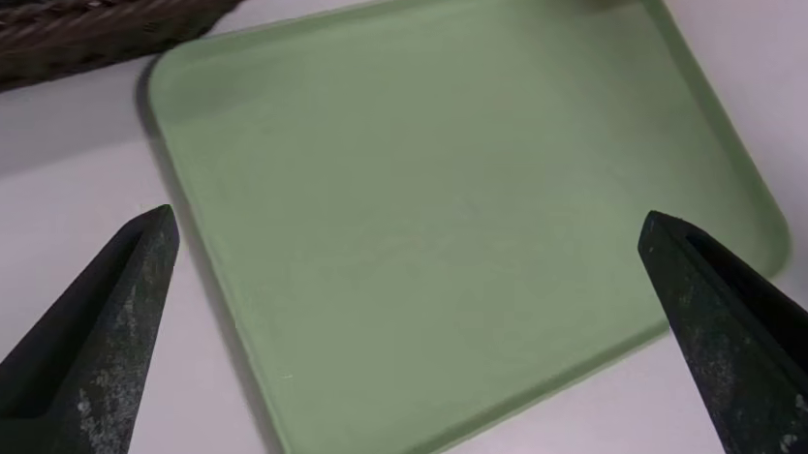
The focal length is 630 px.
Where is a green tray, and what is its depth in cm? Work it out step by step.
Position in the image: (434, 142)
Edges: (366, 6), (560, 387)
Size in pixels = √((560 − 366)² + (387 − 6)²) = 428 px
True size ≈ 27.0 cm
Depth = focal length × true size / size in pixels = 630 × 27.0 / 428 = 39.7 cm
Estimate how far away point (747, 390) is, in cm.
9.0
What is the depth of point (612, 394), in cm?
37.9
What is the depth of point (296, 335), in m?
0.342
